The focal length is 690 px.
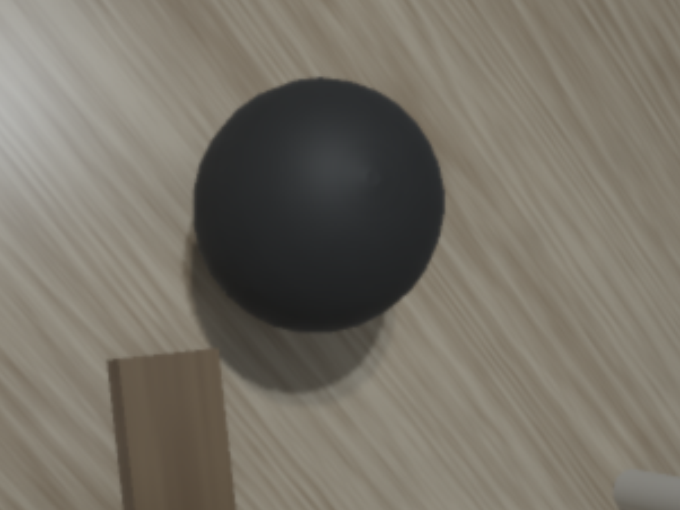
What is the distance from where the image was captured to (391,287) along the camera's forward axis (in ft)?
0.570

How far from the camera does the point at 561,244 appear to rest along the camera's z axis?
0.877 ft

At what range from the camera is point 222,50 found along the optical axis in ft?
0.734

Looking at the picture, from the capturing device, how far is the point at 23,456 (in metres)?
0.179

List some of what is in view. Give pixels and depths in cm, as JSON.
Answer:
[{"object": "ball", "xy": [317, 206], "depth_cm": 15.9}, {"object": "cap", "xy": [667, 497], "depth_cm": 24.2}, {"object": "block", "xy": [177, 497], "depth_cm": 16.6}]
